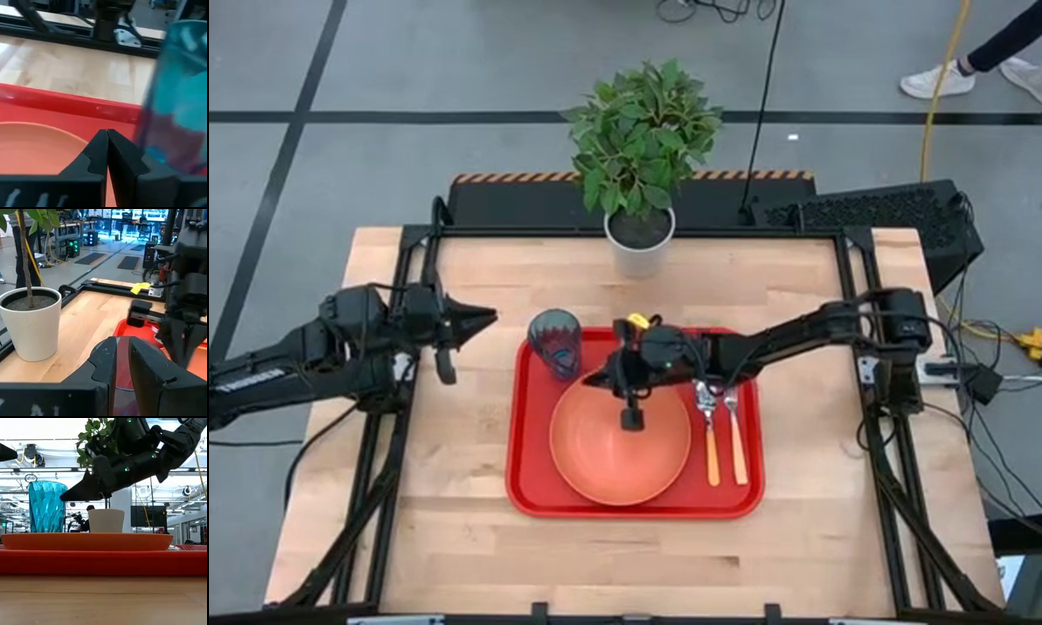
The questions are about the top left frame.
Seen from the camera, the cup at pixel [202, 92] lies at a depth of one hundred eight millimetres.
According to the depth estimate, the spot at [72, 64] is three hundred fifty-eight millimetres from the camera.
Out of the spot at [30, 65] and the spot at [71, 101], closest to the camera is the spot at [71, 101].
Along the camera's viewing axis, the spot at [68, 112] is two hundred sixty-one millimetres out.
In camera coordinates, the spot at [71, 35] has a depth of four hundred four millimetres.
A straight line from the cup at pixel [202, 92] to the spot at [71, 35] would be three hundred fifty-one millimetres long.
